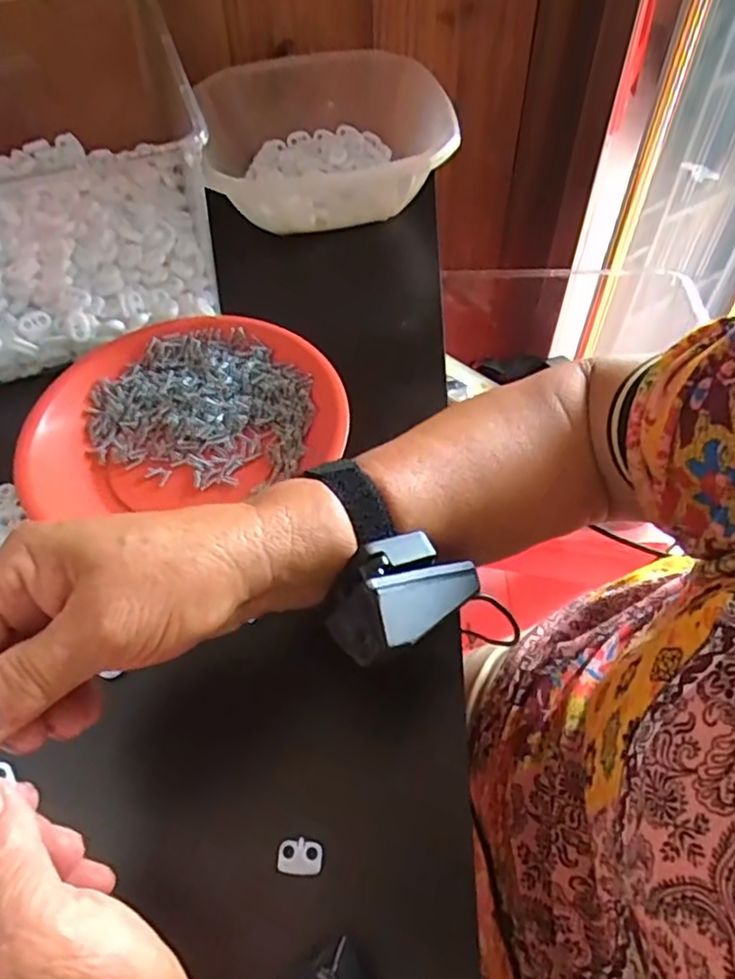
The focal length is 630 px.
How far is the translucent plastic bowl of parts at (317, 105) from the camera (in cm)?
52.8
